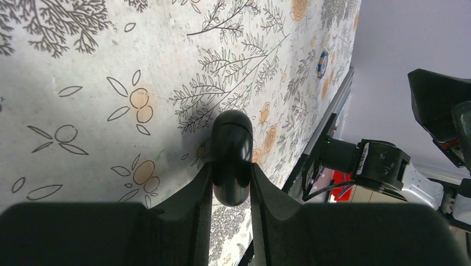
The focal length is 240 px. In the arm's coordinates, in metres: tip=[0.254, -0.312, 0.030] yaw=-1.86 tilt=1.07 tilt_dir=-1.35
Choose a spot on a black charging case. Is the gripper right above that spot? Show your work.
Black charging case: pixel (231, 158)
Going straight down, the gripper lands at: (206, 156)
Gap right in the image ≈ -0.015 m, after correcting for the viewing angle (in raw pixels, the point is right of the landing spot)
Gap up in the image ≈ 0.015 m
Image right, in the arm's axes = (cos(yaw), sin(yaw)) = (cos(-1.86), sin(-1.86)) = (-0.285, -0.958)
Image up, in the arm's axes = (-sin(yaw), cos(yaw)) = (0.958, -0.285)
Move = gap right * image right + gap up * image up = -0.015 * (-0.285, -0.958) + 0.015 * (0.958, -0.285) = (0.019, 0.010) m
New position = tip + move = (0.254, -0.312) + (0.019, 0.010) = (0.273, -0.302) m
Length of the move = sqrt(0.019^2 + 0.010^2) = 0.021 m
Lined up (within 0.02 m)? 0.021 >= 0.02, so no
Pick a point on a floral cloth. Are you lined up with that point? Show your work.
Floral cloth: pixel (83, 66)
Going straight down, the gripper lands at: (206, 156)
Gap right in the image ≈ -0.065 m
Gap up in the image ≈ 0.066 m
Image right, in the arm's axes = (cos(yaw), sin(yaw)) = (cos(-1.86), sin(-1.86)) = (-0.285, -0.958)
Image up, in the arm's axes = (-sin(yaw), cos(yaw)) = (0.958, -0.285)
Move = gap right * image right + gap up * image up = -0.065 * (-0.285, -0.958) + 0.066 * (0.958, -0.285) = (0.082, 0.043) m
New position = tip + move = (0.254, -0.312) + (0.082, 0.043) = (0.336, -0.269) m
Length of the move = sqrt(0.082^2 + 0.043^2) = 0.093 m
Lined up (within 0.02 m)? 0.093 >= 0.02, so no
